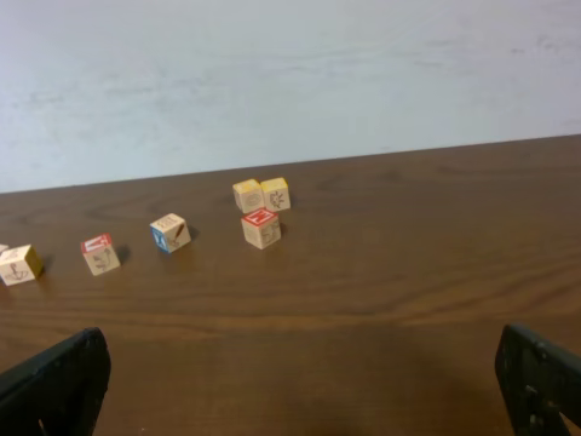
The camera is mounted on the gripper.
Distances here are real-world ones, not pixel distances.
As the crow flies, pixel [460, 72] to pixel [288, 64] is 23.9 cm.
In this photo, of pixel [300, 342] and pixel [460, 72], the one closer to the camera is pixel [300, 342].
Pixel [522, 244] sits 37.5 cm from the camera.
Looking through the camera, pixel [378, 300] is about 33.7 cm away.
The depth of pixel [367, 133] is 59.1 cm.
